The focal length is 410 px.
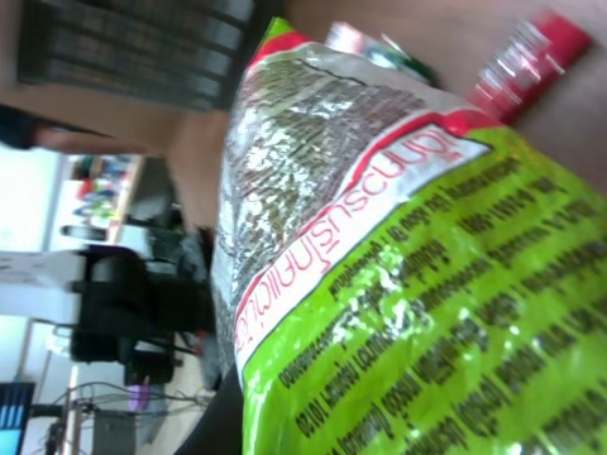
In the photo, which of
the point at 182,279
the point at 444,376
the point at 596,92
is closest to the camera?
the point at 444,376

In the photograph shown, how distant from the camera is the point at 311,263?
0.243 ft

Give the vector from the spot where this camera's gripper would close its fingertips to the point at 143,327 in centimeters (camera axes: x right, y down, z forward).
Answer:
(-15.6, 6.7, 30.9)

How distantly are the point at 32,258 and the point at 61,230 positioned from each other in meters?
2.295

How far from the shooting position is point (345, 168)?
80mm

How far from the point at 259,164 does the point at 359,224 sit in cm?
3.1

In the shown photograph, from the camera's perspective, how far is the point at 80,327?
1.248 ft

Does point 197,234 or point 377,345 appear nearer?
point 377,345

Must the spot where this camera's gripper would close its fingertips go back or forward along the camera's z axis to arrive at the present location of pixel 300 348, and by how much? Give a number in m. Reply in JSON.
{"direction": "back", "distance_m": 0.027}

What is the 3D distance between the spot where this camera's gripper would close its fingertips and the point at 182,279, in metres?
0.392

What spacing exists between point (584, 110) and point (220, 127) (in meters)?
0.499

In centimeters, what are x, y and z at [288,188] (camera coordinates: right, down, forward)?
(-0.3, -0.8, 8.5)

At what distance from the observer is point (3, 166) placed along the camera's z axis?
2162 mm

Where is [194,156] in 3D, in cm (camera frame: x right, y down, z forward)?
(-19.2, -12.5, 70.9)

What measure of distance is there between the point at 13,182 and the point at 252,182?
8.780 feet

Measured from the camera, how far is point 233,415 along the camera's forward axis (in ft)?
0.214

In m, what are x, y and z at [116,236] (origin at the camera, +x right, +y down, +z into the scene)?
(-1.032, 0.052, 2.209)

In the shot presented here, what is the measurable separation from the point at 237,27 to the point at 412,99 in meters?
0.491

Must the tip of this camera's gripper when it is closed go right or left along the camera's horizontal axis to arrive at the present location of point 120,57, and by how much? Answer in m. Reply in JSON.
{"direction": "left", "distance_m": 0.217}

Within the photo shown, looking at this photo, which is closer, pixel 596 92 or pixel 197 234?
pixel 596 92

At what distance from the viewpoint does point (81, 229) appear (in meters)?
2.302

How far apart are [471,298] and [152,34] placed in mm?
528

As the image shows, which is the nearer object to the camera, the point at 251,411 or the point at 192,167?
the point at 251,411

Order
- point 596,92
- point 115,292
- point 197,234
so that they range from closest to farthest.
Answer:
point 596,92, point 115,292, point 197,234

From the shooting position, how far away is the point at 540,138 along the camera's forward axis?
0.204m

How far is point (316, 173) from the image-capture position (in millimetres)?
83

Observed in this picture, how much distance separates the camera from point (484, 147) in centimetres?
7.5
